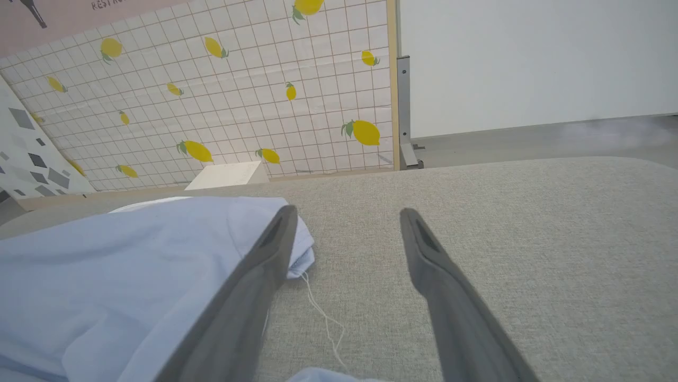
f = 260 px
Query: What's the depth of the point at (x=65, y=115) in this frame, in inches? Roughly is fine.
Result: 34
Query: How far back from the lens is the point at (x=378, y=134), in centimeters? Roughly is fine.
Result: 81
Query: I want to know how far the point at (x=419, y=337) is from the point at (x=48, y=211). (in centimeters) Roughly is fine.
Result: 61
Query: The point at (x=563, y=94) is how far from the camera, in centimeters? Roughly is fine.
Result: 86
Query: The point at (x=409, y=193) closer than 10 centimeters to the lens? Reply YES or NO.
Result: NO
